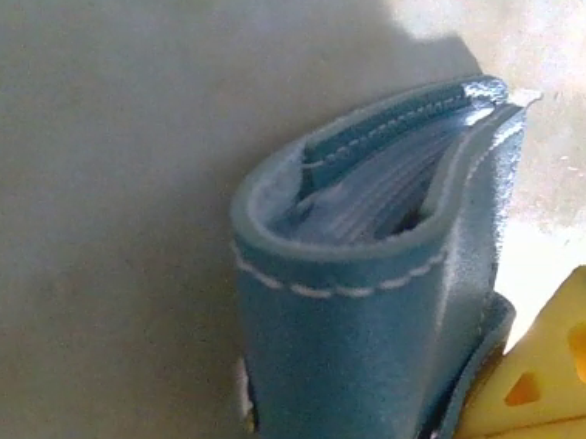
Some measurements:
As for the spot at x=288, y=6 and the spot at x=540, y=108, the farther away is the spot at x=540, y=108.
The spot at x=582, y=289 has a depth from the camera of 4.0 inches.
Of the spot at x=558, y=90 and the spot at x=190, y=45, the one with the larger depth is the spot at x=558, y=90.
